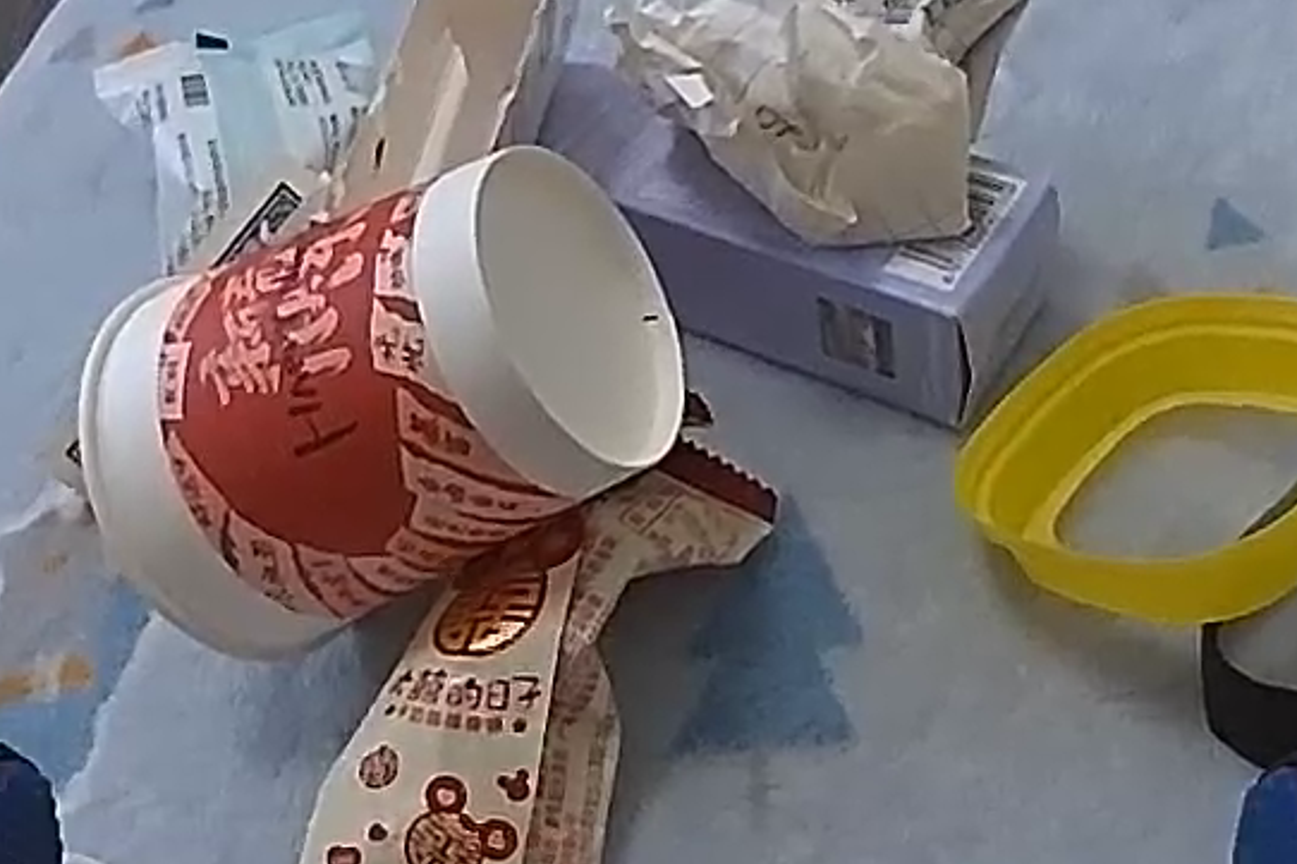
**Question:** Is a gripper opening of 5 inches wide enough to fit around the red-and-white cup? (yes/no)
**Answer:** yes

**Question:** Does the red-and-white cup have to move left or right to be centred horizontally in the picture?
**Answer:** right

